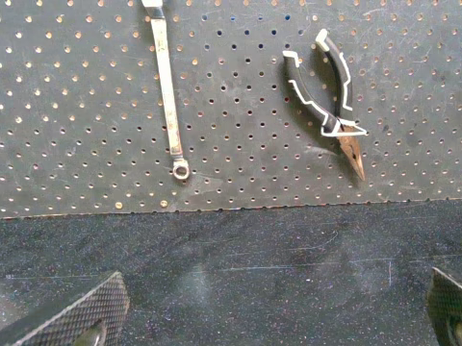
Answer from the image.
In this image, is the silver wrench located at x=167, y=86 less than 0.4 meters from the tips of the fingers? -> yes
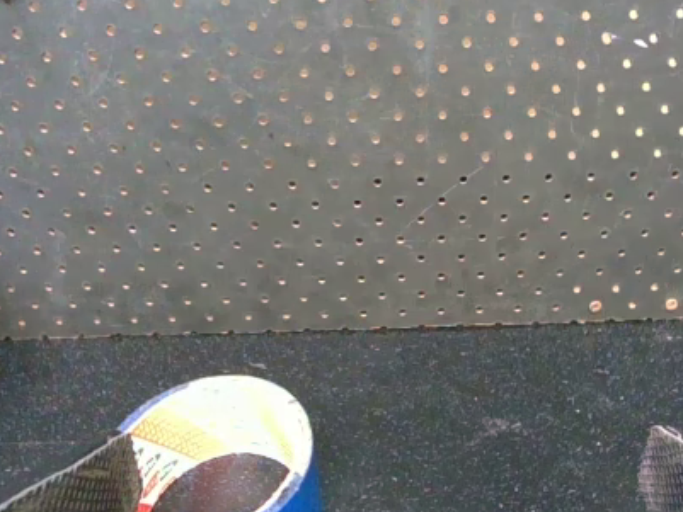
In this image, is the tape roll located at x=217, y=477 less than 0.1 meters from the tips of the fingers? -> no
